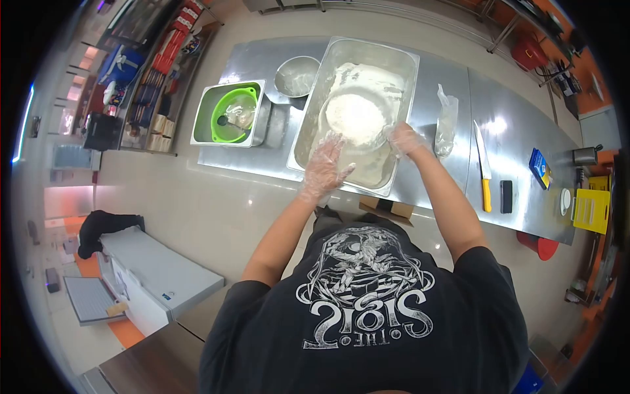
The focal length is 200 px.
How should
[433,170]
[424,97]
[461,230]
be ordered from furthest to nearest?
[424,97] → [433,170] → [461,230]

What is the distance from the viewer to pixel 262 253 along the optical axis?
447mm

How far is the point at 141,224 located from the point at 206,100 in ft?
8.575

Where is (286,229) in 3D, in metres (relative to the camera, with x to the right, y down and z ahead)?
(-0.082, 0.072, 0.490)

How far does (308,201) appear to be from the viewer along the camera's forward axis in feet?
1.763

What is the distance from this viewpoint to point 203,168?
203.4cm

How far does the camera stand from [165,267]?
1624mm

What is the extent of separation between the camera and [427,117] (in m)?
0.662

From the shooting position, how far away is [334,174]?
544mm

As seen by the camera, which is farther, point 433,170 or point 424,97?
point 424,97

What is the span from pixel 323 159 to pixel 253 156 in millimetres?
398

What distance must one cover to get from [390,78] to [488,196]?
2.040 feet

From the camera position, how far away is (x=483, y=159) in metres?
0.615

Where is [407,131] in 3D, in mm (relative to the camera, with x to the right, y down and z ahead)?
(220, -170, 447)

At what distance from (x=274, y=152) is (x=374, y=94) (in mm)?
458

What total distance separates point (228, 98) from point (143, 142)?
2.110m

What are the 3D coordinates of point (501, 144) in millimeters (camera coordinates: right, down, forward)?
(797, -244, 583)

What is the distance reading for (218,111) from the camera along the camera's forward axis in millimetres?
709

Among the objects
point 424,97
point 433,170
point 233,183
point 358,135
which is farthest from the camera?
point 233,183

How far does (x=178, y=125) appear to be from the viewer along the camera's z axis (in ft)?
6.388

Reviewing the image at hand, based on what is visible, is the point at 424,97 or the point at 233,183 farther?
the point at 233,183

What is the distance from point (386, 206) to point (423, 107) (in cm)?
50.1

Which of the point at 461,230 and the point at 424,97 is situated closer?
the point at 461,230
